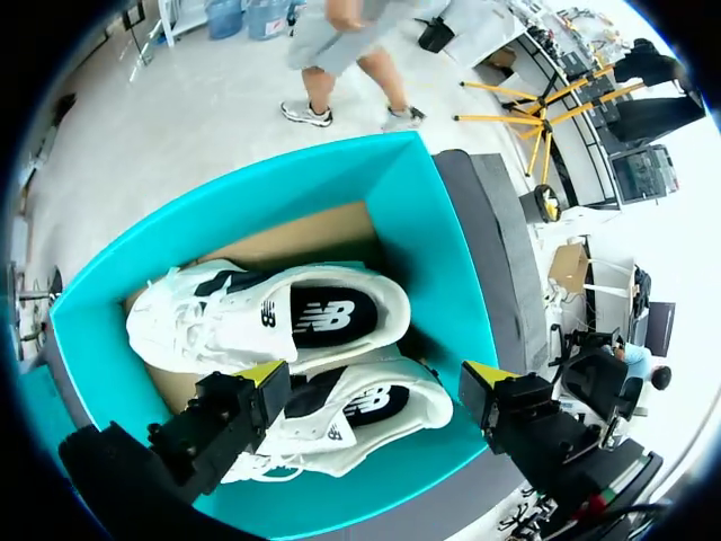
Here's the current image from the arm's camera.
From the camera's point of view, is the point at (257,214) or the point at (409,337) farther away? the point at (409,337)
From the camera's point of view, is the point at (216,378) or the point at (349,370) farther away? the point at (349,370)
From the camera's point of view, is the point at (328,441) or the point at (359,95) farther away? the point at (359,95)
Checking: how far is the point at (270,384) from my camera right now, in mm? 83 millimetres
